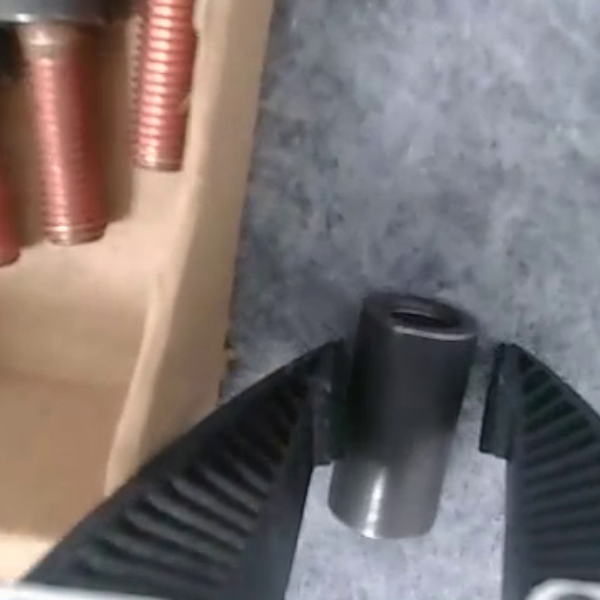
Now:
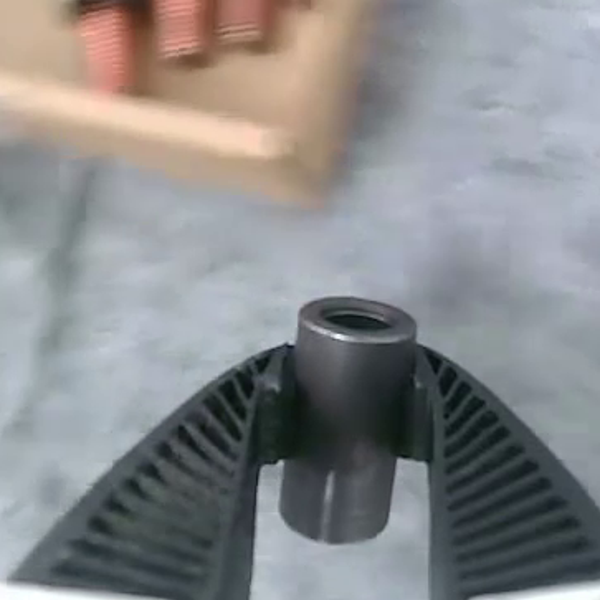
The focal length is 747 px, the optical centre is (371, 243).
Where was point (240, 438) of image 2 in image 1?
on the gripper
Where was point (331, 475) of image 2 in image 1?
moved
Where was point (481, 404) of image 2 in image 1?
on the gripper
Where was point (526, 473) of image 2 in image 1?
on the gripper
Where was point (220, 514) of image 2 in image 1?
on the gripper
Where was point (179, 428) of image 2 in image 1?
on the gripper
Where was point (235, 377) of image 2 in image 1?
on the gripper
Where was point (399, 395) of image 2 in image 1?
on the gripper
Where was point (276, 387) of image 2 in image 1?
on the gripper
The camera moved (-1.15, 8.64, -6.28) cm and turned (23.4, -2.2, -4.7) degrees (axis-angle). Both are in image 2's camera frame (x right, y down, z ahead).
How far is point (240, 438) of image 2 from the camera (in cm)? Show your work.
In image 1: it moves with the camera, so can't triangulate
Depth by eye: about 10.6 cm
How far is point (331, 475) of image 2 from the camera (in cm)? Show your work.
In image 1: it moved, so can't triangulate
Depth by eye: about 11.9 cm
